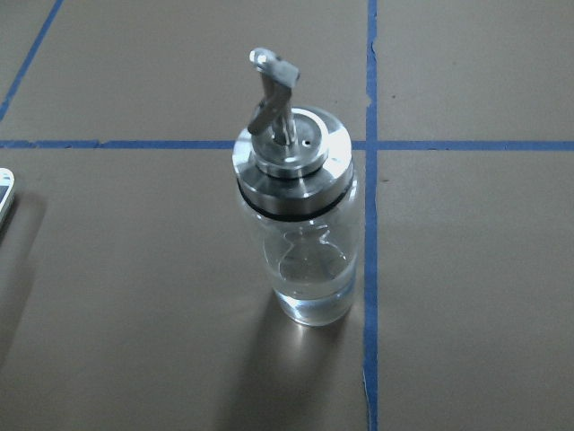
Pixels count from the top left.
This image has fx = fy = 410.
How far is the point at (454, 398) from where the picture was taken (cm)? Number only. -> 27.1
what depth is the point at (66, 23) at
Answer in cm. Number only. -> 51.2
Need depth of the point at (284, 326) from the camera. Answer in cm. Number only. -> 30.5
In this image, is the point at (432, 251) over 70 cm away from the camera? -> No
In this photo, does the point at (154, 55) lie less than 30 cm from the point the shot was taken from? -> No
